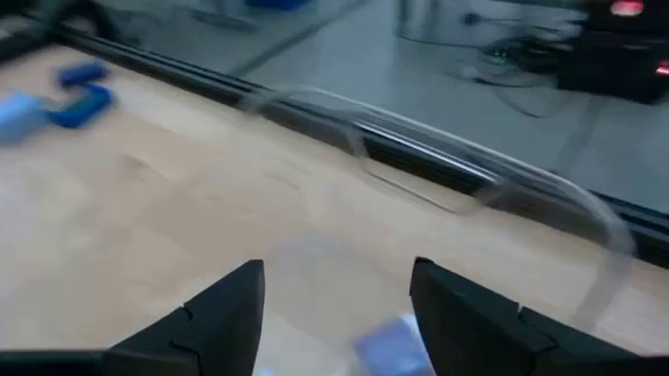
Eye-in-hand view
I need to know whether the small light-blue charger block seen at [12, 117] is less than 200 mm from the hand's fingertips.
no
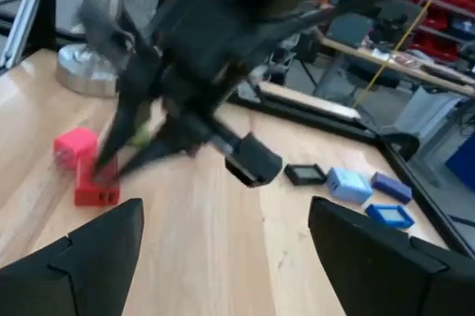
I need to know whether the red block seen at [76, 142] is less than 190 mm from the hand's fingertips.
no
